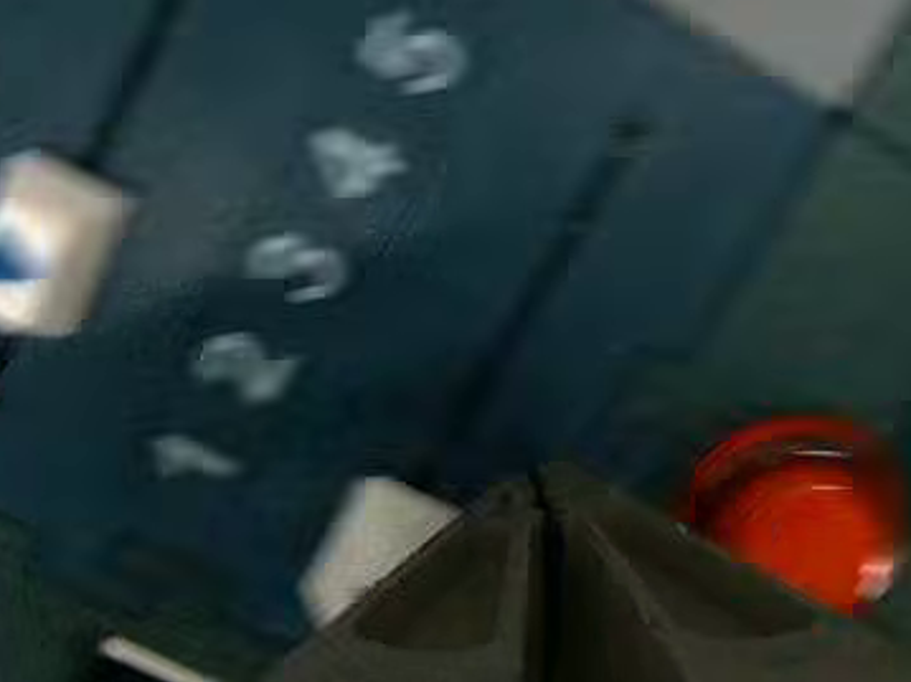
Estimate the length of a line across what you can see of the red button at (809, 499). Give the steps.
Physical size ~ 2.8 cm
Endpoints: (714, 447), (897, 547)
Apparent size = sqrt((897 - 714)**2 + (547 - 447)**2) = 209 px
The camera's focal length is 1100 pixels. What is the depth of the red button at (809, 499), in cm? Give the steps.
Distance = focal length * physical size / apparent size = 1100 * 2.8 / 209 = 14.7 cm
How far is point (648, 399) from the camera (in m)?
0.147
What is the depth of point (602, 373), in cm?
14.5
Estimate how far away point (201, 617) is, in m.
0.152
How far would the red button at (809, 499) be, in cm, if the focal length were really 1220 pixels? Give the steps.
Distance = focal length * physical size / apparent size = 1220 * 2.8 / 209 = 16.3 cm
